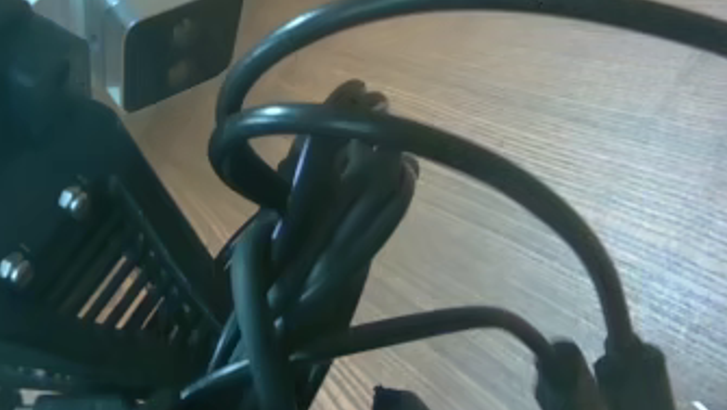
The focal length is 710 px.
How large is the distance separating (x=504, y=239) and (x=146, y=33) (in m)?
0.222

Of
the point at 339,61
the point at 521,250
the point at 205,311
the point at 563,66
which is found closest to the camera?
the point at 205,311

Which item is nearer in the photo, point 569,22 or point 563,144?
point 563,144

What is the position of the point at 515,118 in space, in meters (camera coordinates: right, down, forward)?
(0.081, -0.048, 0.392)

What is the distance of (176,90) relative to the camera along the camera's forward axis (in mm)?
217

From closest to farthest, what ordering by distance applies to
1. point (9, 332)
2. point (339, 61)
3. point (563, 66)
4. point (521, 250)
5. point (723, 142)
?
point (9, 332) < point (723, 142) < point (521, 250) < point (563, 66) < point (339, 61)

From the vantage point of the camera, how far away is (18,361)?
0.149 m

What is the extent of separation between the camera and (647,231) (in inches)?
12.05

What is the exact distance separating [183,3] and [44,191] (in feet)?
0.233

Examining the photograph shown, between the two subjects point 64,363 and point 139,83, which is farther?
point 139,83

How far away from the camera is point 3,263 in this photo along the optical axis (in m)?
0.142

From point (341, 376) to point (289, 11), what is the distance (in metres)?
0.410

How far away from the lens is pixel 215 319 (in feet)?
0.540

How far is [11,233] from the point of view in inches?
5.68

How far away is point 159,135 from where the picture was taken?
0.791 meters

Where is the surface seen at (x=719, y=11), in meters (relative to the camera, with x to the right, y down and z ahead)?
(0.160, -0.088, 0.332)

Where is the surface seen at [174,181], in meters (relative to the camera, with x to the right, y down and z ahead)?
(-0.192, -0.024, 0.696)

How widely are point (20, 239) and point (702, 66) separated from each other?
294mm

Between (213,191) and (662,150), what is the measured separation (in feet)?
1.308

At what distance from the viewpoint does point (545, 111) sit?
1.242 ft

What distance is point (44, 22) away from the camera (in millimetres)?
152

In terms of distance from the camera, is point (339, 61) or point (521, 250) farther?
point (339, 61)

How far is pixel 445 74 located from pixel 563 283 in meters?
0.181
